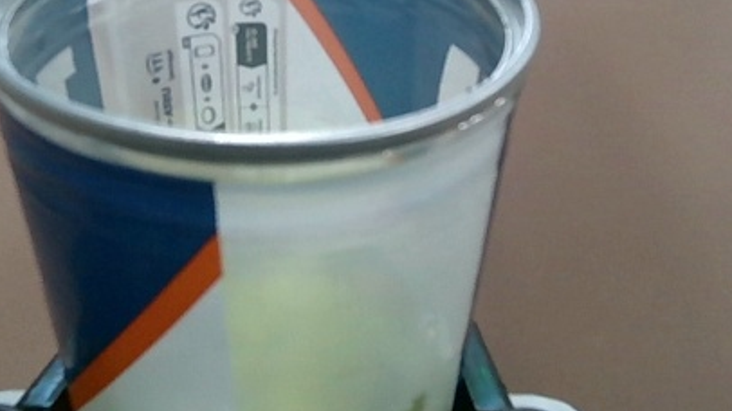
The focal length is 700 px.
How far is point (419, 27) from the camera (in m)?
0.135
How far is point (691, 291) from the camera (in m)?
0.318
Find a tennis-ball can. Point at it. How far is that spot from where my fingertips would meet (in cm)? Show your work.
Where the fingertips would meet: pixel (279, 372), depth ≈ 16.4 cm
Tennis-ball can: pixel (255, 100), depth ≈ 15.3 cm
Forward = object depth - fingertip depth = 15.3 - 16.4 = -1.1 cm
Right of the fingertips ≈ -0.4 cm
Down from the fingertips ≈ -6.4 cm
Total distance = √(forward² + right² + down²) = √((-1.1)² + (-0.4)² + (-6.4)²) = 6.5 cm
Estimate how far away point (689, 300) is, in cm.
31.4
